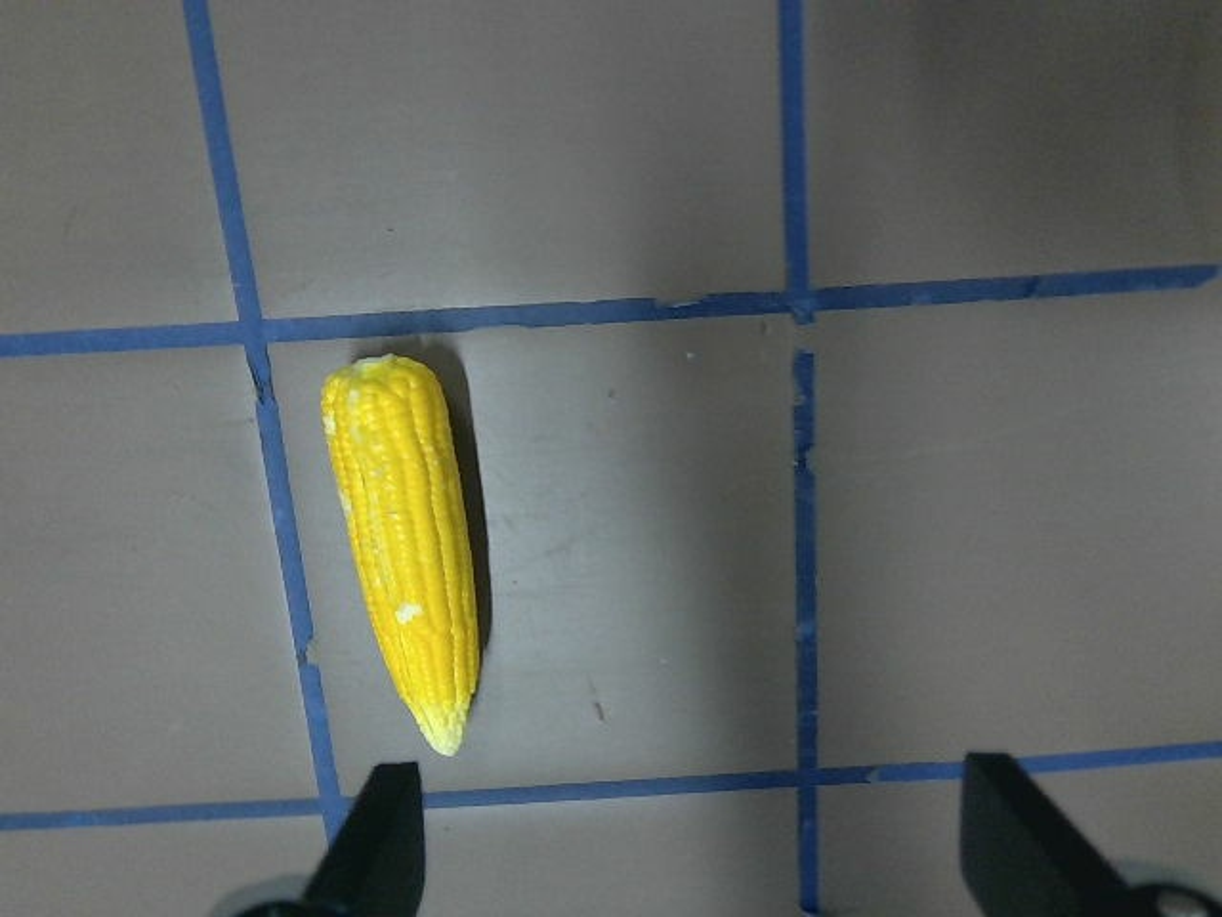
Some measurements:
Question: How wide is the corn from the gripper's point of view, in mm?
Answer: 46 millimeters

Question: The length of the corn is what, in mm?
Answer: 170 millimeters

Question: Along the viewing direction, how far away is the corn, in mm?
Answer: 330 millimeters

